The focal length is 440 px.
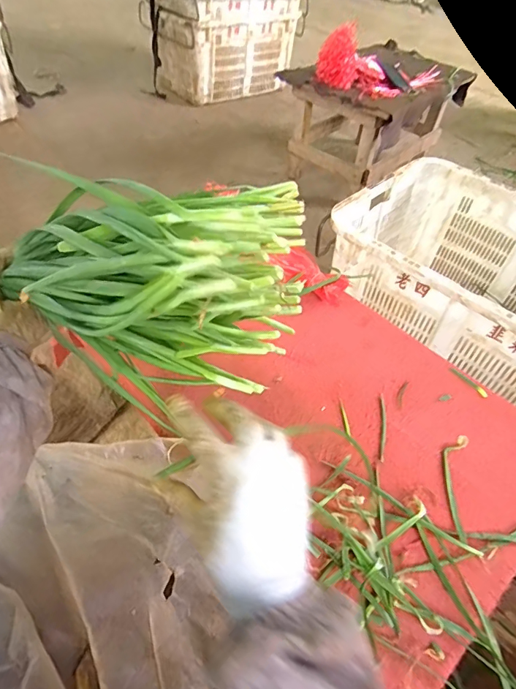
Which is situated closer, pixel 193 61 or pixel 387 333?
pixel 387 333

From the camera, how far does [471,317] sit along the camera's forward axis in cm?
85.3

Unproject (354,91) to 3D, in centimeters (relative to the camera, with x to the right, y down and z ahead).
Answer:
(32.3, -84.8, 148.4)

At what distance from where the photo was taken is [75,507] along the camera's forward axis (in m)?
0.404

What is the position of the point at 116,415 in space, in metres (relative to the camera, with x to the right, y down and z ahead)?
(-0.320, 0.161, 1.001)

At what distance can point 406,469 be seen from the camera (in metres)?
0.591

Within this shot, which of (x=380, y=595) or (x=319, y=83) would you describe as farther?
(x=319, y=83)

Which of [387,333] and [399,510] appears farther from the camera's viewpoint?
[387,333]

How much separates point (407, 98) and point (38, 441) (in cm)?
161.7

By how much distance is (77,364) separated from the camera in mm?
1017

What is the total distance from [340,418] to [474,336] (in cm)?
41.3

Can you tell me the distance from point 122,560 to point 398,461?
383 mm

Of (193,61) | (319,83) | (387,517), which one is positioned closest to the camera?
(387,517)

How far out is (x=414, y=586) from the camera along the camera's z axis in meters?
0.473

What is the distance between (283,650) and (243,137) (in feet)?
7.812

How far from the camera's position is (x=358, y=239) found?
919mm

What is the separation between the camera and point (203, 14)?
81.96 inches

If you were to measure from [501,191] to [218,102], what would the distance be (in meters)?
1.847

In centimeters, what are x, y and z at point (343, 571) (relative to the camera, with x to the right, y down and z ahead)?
(9.2, 24.6, 47.9)

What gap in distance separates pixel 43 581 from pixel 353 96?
62.59 inches

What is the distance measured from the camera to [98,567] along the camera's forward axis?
1.182 ft

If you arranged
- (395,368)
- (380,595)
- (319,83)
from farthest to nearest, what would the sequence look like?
1. (319,83)
2. (395,368)
3. (380,595)

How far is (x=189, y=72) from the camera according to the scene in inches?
90.40
